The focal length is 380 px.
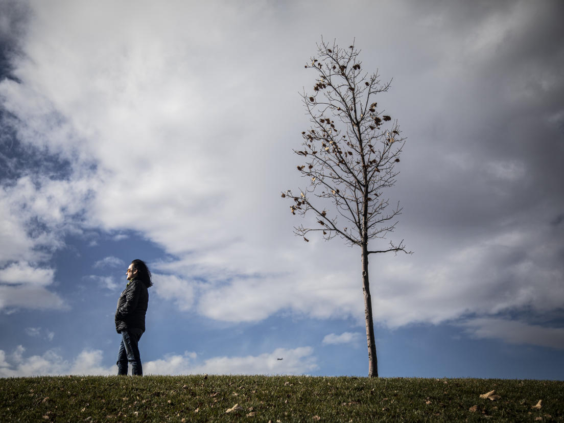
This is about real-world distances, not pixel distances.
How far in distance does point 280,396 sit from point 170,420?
3.03 meters

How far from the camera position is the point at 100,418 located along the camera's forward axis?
9063mm

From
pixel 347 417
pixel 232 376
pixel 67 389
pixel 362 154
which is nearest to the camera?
pixel 347 417

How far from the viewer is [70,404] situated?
9753mm

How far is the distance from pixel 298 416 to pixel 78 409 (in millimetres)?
5569

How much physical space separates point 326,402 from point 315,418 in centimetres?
123

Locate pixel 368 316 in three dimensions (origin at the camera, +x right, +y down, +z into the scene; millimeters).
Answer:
(3451, 4208, 15266)

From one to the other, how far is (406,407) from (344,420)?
201 cm

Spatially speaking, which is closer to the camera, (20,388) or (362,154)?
(20,388)

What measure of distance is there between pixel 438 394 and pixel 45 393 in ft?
36.2

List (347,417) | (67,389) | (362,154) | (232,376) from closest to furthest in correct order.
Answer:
(347,417) < (67,389) < (232,376) < (362,154)

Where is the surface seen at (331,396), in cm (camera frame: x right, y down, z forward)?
(136, 507, 1048)

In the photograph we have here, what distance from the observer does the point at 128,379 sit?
38.6 feet

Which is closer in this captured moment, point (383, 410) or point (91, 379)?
point (383, 410)

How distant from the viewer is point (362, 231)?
1671 cm

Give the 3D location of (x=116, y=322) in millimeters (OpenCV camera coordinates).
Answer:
(-5624, 3762, 12797)

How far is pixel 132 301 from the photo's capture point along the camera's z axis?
12.6m

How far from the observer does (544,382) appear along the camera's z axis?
42.8 ft

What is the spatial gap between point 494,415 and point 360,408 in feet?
10.7

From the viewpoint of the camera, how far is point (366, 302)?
15492 mm

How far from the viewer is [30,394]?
34.1 feet

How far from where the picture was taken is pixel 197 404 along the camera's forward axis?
9737mm
